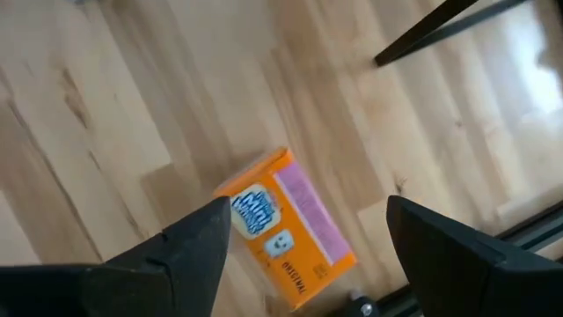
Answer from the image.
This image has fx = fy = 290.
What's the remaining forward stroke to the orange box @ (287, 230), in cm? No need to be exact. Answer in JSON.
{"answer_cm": 2}

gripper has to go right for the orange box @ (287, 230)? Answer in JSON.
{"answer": false}

